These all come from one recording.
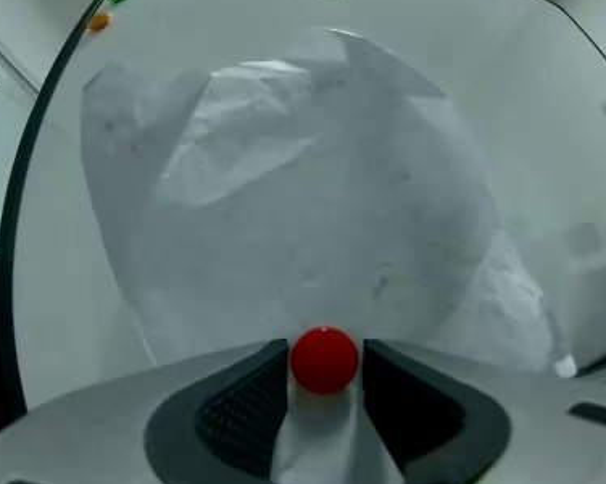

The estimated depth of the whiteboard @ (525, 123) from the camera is 0.146 meters.
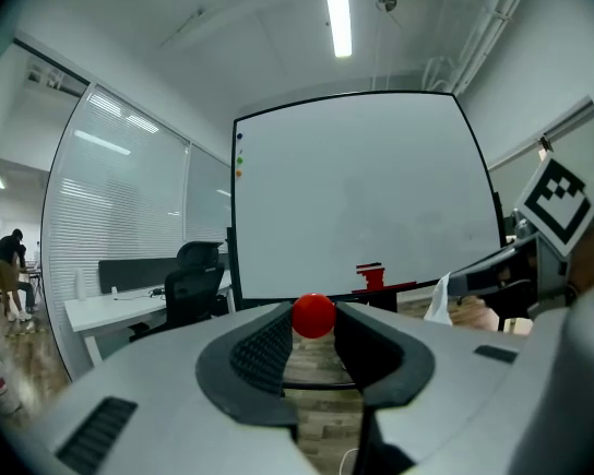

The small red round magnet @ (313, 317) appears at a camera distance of 0.109 meters.
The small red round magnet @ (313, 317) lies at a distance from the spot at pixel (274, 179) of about 0.639 meters.
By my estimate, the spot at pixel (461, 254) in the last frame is 0.479 meters from the camera.
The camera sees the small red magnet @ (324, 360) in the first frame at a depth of 0.106 meters.
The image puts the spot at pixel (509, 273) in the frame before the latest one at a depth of 0.116 meters.
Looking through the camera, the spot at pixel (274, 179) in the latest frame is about 0.665 meters away.
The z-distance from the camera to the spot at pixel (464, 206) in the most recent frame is 0.475 meters.
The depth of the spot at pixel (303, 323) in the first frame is 0.108 meters.
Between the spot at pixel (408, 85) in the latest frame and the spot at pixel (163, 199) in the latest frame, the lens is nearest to the spot at pixel (163, 199) in the latest frame.
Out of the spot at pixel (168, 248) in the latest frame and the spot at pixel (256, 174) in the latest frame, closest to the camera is the spot at pixel (256, 174) in the latest frame.
